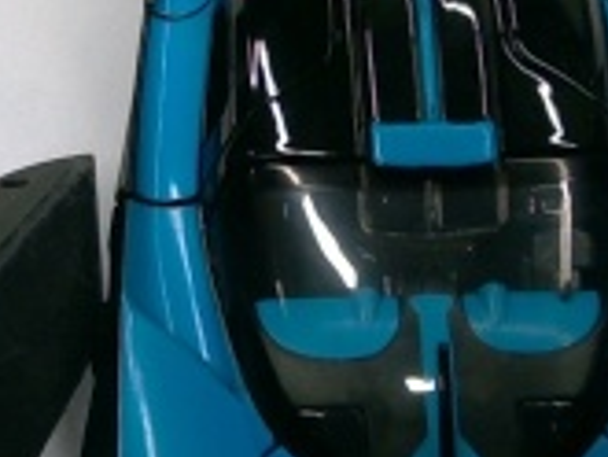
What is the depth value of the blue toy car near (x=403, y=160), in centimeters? 7.0 cm
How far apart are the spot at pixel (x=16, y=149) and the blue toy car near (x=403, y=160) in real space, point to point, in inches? 2.5 in
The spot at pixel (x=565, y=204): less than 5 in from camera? Yes
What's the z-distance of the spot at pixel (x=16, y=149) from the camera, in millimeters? 111 mm
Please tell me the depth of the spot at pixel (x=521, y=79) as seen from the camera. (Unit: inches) 2.9 in
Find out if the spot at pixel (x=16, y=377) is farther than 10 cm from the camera No
